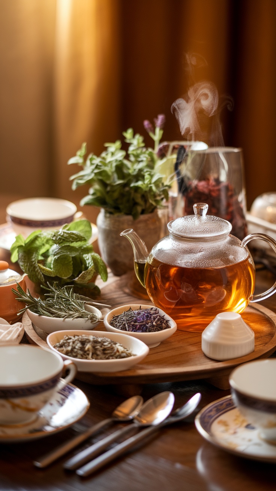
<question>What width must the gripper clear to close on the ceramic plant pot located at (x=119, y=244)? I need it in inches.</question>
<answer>4 in.</answer>
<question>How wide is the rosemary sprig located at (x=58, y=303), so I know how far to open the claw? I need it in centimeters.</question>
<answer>3 cm.</answer>
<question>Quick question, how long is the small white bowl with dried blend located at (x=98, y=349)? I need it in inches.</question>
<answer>4 in.</answer>
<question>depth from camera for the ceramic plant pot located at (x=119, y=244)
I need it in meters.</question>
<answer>1.04 m.</answer>
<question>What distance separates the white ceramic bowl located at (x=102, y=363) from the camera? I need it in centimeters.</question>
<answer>75 cm.</answer>
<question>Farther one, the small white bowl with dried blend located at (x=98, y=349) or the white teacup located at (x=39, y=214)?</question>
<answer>The white teacup.</answer>
